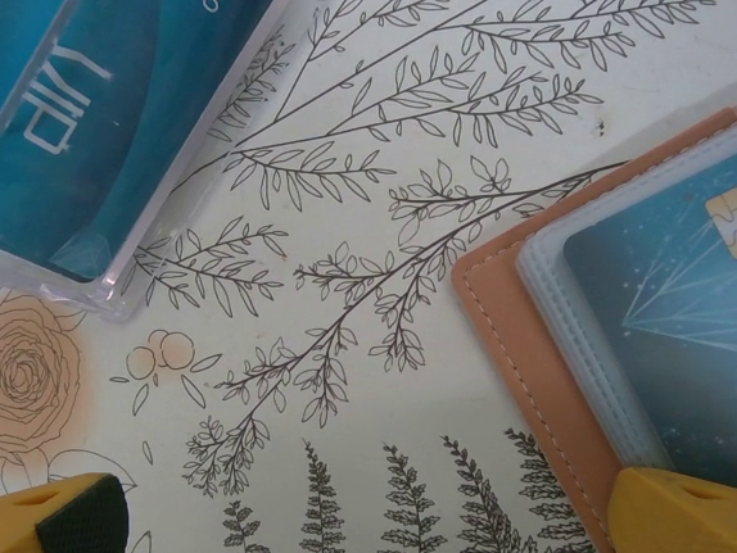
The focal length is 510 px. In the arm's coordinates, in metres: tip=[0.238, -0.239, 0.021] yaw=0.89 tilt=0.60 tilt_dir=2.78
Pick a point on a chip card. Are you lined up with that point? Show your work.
Chip card: pixel (696, 322)
Spot straight below the gripper: (382, 479)
Offset right in the picture ~ 0.059 m
Offset up in the picture ~ 0.029 m
Picture right, in the arm's axes = (cos(yaw), sin(yaw)) = (cos(0.89), sin(0.89)) = (0.629, 0.777)
Picture up, in the arm's axes = (-sin(yaw), cos(yaw)) = (-0.777, 0.629)
Move = offset right * picture right + offset up * picture up = 0.059 * (0.629, 0.777) + 0.029 * (-0.777, 0.629) = (0.015, 0.064) m
New position = tip + move = (0.238, -0.239) + (0.015, 0.064) = (0.253, -0.175) m
Distance to move = sqrt(0.015**2 + 0.064**2) = 0.066 m
Lined up (within 0.02 m)? 0.066 >= 0.02, so no
